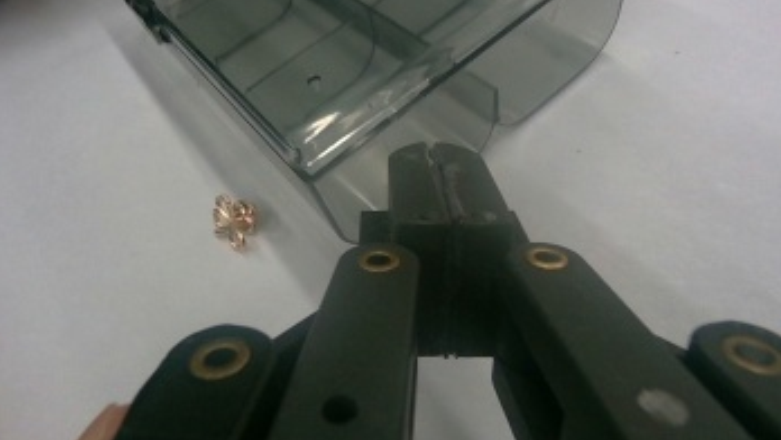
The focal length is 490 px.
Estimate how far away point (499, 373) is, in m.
0.08
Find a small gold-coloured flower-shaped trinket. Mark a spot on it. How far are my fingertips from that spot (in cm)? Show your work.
Where the fingertips would meet: pixel (434, 216), depth: about 11.2 cm
Small gold-coloured flower-shaped trinket: pixel (234, 214), depth: about 15.7 cm
Ahead = object depth - fingertip depth = 15.7 - 11.2 = 4.5 cm
Right of the fingertips: about -6.1 cm
Down from the fingertips: about 0.2 cm
Straight-line distance = sqrt(ahead^2 + right^2 + down^2) = sqrt(4.5^2 + (-6.1)^2 + 0.2^2) = 7.6 cm
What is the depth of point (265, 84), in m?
0.20
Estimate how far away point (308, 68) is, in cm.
19.7
